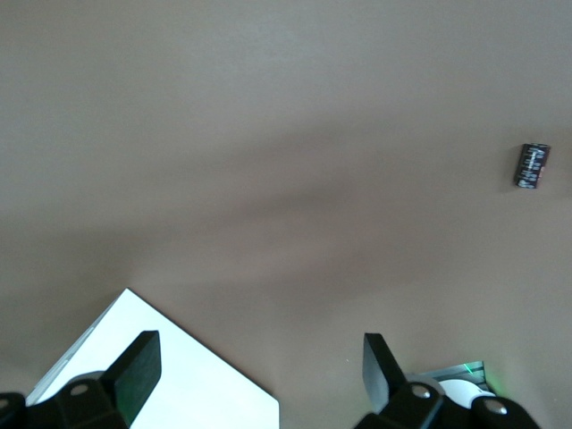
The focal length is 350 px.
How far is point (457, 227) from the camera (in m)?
0.541
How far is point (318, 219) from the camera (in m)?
0.529
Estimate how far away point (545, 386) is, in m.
0.669
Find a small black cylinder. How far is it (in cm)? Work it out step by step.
Location: (534, 152)
Endpoints: (526, 187), (537, 144)
Size in the image = √((537 − 526)² + (187 − 144)²) = 44 px
Real size ≈ 6.1 cm
Depth = focal length × real size / size in the image = 350 × 6.1 / 44 = 48.5 cm
